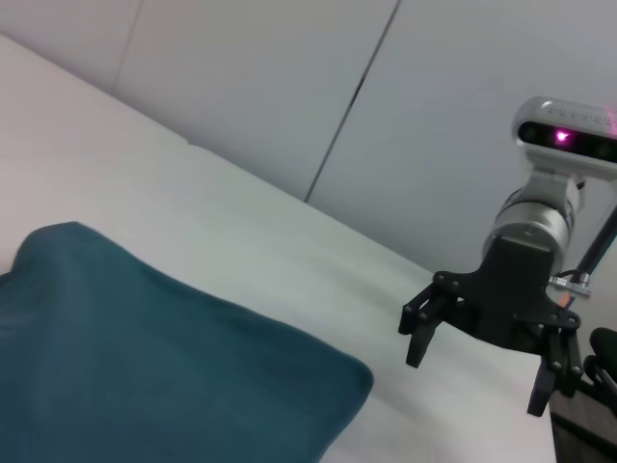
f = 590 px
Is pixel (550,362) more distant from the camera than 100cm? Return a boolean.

false

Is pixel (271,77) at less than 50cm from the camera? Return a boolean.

false

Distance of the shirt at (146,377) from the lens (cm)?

37.1cm

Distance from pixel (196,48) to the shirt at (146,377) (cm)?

70.0cm

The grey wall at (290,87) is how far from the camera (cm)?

91.5cm

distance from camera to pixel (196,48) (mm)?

948mm

